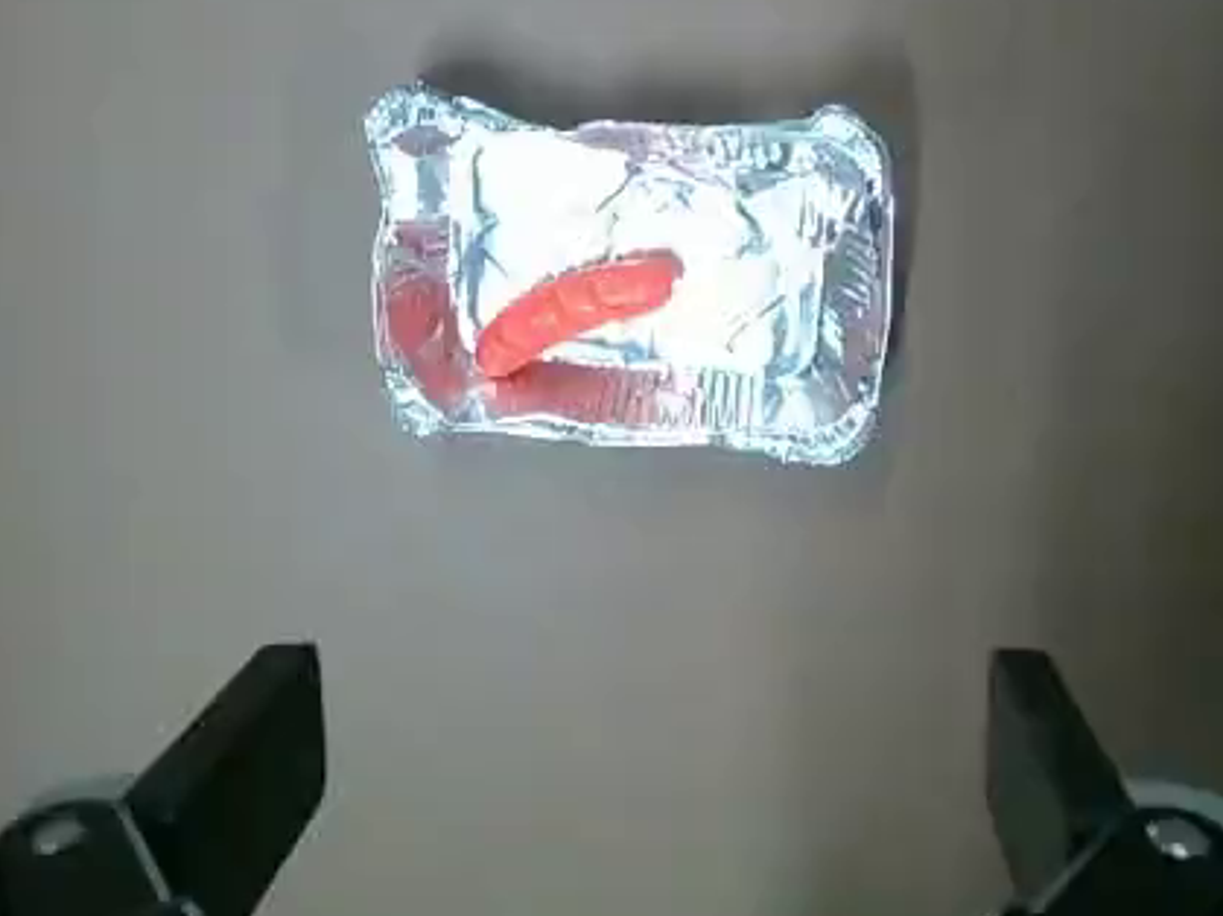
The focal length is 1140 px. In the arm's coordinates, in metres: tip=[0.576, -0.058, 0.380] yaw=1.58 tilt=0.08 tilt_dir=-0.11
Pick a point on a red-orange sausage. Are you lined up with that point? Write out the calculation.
Red-orange sausage: pixel (617, 290)
Going straight down, the gripper lands at: (725, 247)
Offset right in the image ≈ -0.049 m
Offset up in the image ≈ -0.019 m
Image right, in the arm's axes = (cos(yaw), sin(yaw)) = (cos(1.58), sin(1.58)) = (-0.009, 1.000)
Image up, in the arm's axes = (-sin(yaw), cos(yaw)) = (-1.000, -0.009)
Move = offset right × image right + offset up × image up = -0.049 × (-0.009, 1.000) + (-0.019) × (-1.000, -0.009) = (0.019, -0.049) m
New position = tip + move = (0.576, -0.058) + (0.019, -0.049) = (0.595, -0.107) m
Length of the move = √(0.019² + (-0.049)²) = 0.053 m
Lined up (within 0.02 m)? 0.053 ≥ 0.02, so no
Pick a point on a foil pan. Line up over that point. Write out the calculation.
Foil pan: pixel (760, 357)
Going straight down, the gripper lands at: (725, 247)
Offset right in the image ≈ 0.017 m
Offset up in the image ≈ -0.052 m
Image right, in the arm's axes = (cos(yaw), sin(yaw)) = (cos(1.58), sin(1.58)) = (-0.009, 1.000)
Image up, in the arm's axes = (-sin(yaw), cos(yaw)) = (-1.000, -0.009)
Move = offset right × image right + offset up × image up = 0.017 × (-0.009, 1.000) + (-0.052) × (-1.000, -0.009) = (0.052, 0.017) m
New position = tip + move = (0.576, -0.058) + (0.052, 0.017) = (0.628, -0.041) m
Length of the move = √(0.052² + 0.017²) = 0.055 m
Lined up to begin with (within 0.02 m)? 0.055 ≥ 0.02, so no
